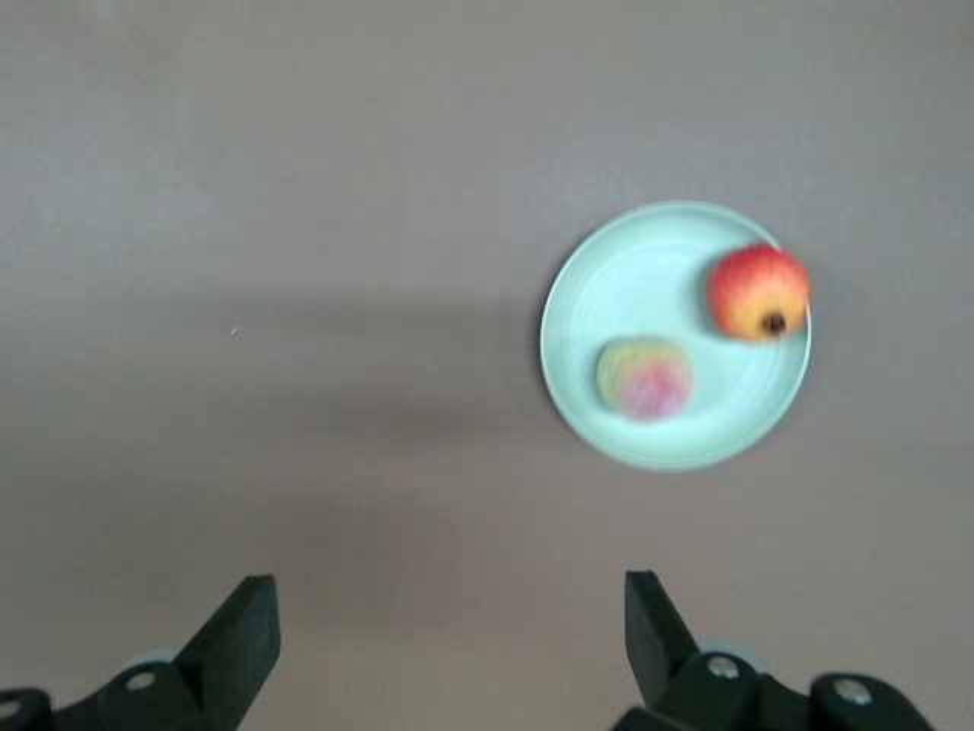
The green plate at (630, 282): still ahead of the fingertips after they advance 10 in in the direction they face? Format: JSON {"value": true}
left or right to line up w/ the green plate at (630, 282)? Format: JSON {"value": "right"}
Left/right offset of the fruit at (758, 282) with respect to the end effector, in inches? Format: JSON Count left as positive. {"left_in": -8.3}
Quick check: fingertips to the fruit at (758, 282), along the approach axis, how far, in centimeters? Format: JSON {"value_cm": 28.1}
